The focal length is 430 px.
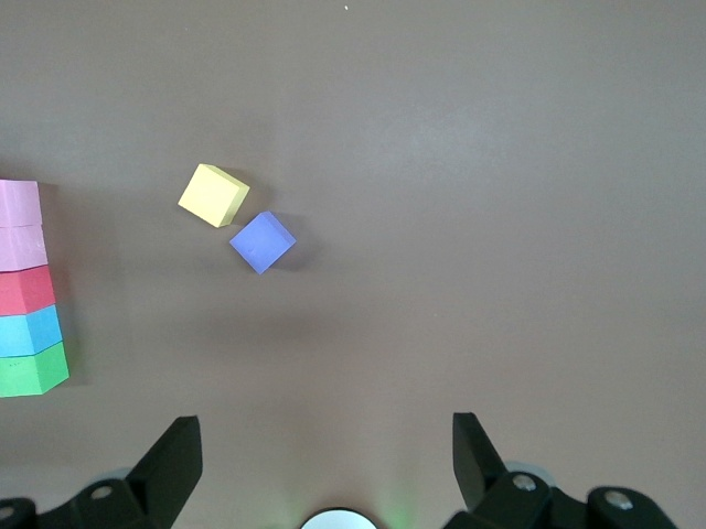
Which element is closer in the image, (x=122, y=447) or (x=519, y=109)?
(x=519, y=109)

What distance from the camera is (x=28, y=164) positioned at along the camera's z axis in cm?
60.9

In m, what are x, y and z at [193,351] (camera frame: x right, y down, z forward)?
(-0.251, 0.132, 0.660)

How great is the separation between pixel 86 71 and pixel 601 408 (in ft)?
3.02

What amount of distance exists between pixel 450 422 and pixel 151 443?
48.6cm

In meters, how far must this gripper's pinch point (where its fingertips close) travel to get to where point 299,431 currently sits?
0.57

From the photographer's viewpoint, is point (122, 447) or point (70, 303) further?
point (122, 447)

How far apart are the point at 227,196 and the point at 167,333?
0.25 m

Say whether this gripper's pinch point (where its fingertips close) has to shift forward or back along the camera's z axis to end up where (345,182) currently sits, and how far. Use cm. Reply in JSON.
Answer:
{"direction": "forward", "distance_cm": 45.1}

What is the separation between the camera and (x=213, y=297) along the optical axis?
645mm

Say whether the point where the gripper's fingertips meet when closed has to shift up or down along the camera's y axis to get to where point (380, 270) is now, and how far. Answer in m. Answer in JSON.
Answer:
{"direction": "up", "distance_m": 0.053}

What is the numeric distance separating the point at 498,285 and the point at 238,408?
44.8cm

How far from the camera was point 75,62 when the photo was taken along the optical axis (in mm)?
585

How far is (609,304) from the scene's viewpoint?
0.65m

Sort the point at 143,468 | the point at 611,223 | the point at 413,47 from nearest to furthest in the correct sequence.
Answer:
the point at 143,468 < the point at 413,47 < the point at 611,223

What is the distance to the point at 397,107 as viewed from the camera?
59.7cm

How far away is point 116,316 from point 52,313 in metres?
0.09

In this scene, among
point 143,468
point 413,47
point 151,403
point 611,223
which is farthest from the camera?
point 151,403

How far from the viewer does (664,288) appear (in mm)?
642

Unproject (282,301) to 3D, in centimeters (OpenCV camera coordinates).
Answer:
(-11.0, 5.3, 64.6)

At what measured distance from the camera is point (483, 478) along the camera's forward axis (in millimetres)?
114

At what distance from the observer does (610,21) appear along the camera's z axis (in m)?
0.58

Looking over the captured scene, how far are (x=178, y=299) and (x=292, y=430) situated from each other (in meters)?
0.28

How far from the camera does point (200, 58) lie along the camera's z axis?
58.4 centimetres

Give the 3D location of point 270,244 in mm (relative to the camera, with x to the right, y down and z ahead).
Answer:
(-113, -29, 570)

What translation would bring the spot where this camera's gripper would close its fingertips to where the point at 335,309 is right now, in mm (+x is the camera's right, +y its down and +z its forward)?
(-19, 5, 485)
